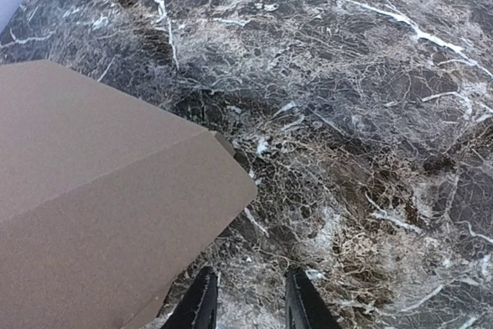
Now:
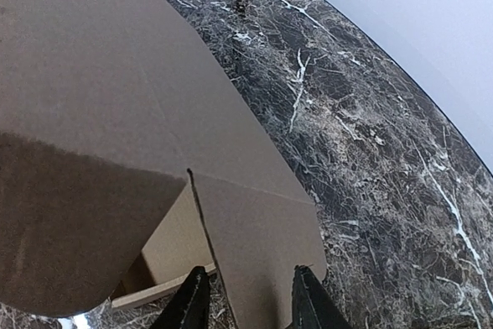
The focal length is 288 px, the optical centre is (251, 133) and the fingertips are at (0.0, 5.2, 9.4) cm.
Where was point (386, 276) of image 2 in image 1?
[362, 136]
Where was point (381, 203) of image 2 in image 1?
[307, 66]
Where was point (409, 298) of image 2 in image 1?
[404, 142]
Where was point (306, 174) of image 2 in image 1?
[213, 94]
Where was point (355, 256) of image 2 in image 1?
[312, 138]
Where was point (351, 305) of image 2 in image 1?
[340, 190]
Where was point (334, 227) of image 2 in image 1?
[271, 125]
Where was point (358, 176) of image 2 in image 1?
[267, 57]
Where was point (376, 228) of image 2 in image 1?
[317, 95]
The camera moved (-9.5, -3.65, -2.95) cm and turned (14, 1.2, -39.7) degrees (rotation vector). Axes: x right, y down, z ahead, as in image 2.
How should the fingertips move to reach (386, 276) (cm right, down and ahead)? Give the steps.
In image 1: (362, 136)
Lens distortion: too large to triangulate
Depth ≈ 25.7 cm
Right of the camera ≈ 14.5 cm
Down from the camera ≈ 15.2 cm
Offset = (right, down, depth) − fingertips = (14.5, 15.2, 25.7) − (0.0, 5.2, 9.4) = (14.5, 10.0, 16.3) cm
Between the fingers? no
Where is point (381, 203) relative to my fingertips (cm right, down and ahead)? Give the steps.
In image 1: (307, 66)
Lens distortion: too large to triangulate
Depth ≈ 30.7 cm
Right of the camera ≈ 15.2 cm
Down from the camera ≈ 8.2 cm
Offset = (right, down, depth) − fingertips = (15.2, 8.2, 30.7) − (0.0, 5.2, 9.4) = (15.2, 3.0, 21.3) cm
Between the fingers? no
